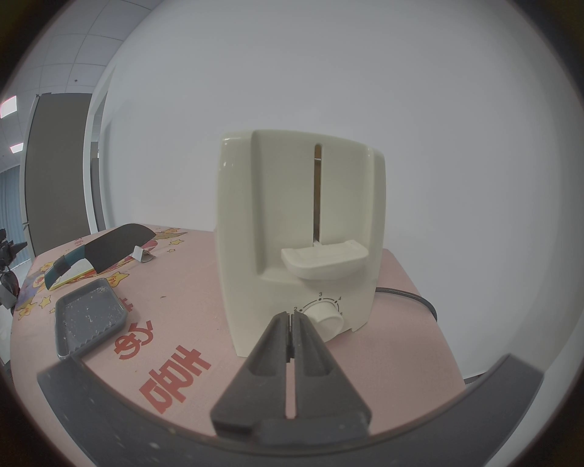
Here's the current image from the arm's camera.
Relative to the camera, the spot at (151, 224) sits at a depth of 58.3 cm.
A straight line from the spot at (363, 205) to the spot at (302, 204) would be 4.6 cm long.
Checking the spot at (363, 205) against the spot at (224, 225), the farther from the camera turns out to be the spot at (363, 205).
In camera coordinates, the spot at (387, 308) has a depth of 15.7 cm.
